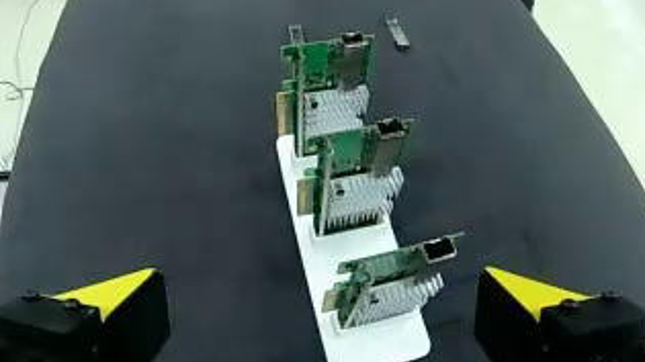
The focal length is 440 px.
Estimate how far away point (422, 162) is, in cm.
40.7
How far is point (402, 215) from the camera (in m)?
0.371
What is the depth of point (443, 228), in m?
0.366
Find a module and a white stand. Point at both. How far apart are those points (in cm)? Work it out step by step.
Module: at (326, 93), depth ≈ 31.8 cm
White stand: at (394, 342), depth ≈ 30.1 cm
Gap in the image plane ≈ 19.7 cm
Depth gap = 31.8 − 30.1 = 1.7 cm
Straight-line distance = √(gap in the image plane² + depth gap²) = √(19.7² + 1.7²) = 19.8 cm
